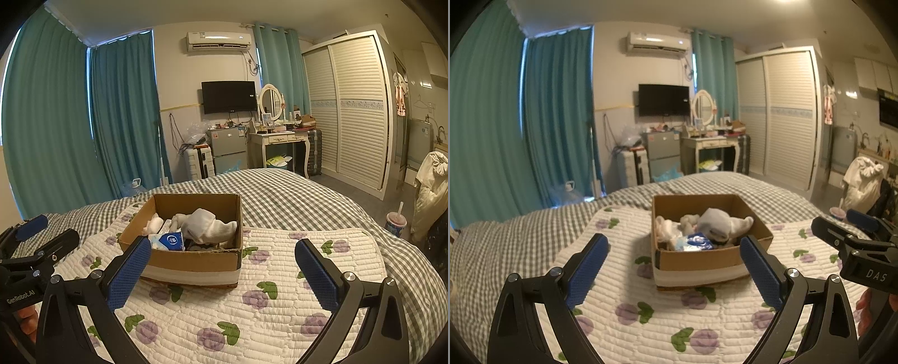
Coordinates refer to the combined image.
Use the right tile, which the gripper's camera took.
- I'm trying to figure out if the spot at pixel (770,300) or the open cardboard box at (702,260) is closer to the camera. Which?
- the spot at pixel (770,300)
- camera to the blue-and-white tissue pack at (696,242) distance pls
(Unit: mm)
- 309 mm
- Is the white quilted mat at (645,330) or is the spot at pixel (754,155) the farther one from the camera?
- the spot at pixel (754,155)
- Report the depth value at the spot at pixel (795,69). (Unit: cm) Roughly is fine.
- 142 cm
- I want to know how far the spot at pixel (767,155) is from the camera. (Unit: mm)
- 2349 mm
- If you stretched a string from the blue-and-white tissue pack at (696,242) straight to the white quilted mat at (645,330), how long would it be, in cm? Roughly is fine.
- 19 cm
